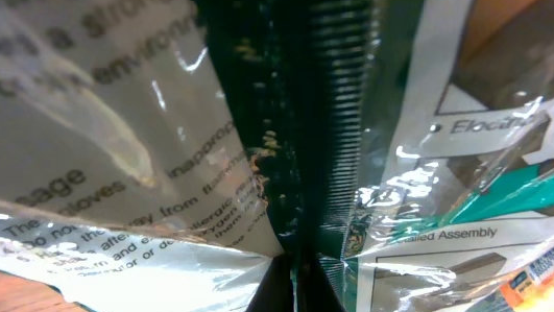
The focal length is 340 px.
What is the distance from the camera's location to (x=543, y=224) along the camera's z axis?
107mm

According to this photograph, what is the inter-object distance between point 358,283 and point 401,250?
0.85 inches

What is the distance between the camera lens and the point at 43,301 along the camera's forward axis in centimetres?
9.5

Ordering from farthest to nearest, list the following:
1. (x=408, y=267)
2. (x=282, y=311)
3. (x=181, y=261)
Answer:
1. (x=408, y=267)
2. (x=181, y=261)
3. (x=282, y=311)

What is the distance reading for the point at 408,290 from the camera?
0.127 m

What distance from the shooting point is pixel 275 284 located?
0.072 meters

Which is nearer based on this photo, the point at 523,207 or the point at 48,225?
the point at 48,225

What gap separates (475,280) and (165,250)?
0.113m

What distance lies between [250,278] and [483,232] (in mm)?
76

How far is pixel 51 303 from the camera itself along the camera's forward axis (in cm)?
9.8

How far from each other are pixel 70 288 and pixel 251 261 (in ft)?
0.163

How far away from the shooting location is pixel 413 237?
10.7 cm

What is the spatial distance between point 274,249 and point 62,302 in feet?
0.206

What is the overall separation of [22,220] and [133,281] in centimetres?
3.6

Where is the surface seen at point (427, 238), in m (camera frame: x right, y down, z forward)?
(0.049, 0.027, 0.108)

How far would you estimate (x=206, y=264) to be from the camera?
9.7 centimetres

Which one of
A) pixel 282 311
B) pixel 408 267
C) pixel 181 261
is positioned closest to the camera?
pixel 282 311

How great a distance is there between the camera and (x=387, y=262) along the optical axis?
0.115m

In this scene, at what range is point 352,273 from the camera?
118 mm

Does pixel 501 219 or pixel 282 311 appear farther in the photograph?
pixel 501 219

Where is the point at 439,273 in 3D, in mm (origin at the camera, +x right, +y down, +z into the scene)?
(59, 43, 120)

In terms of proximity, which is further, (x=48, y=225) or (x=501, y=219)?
(x=501, y=219)

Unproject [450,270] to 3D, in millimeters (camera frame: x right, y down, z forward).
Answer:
(62, 41, 120)
